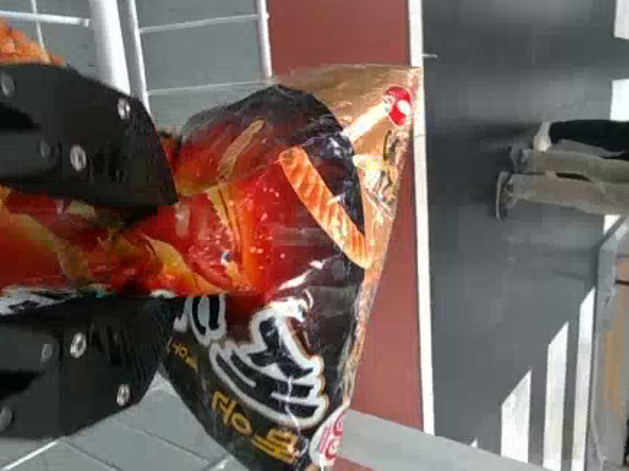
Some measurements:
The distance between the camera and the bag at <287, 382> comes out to 0.17 m.
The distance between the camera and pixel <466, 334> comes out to 2.96 m.
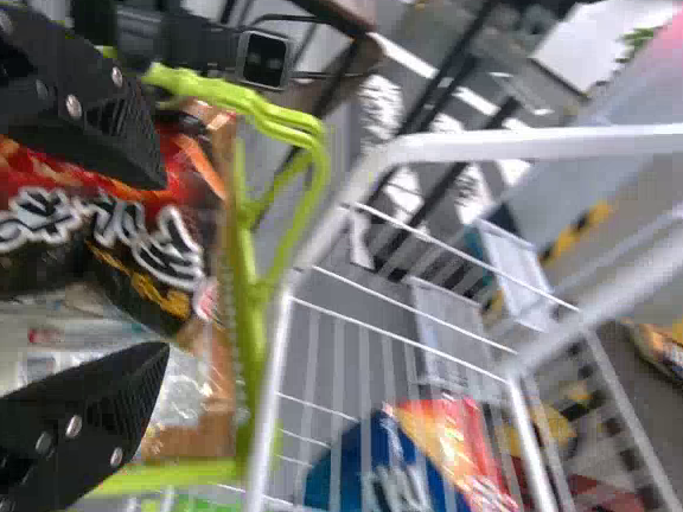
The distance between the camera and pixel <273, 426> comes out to 0.30 m.
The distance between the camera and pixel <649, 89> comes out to 1.66 m.
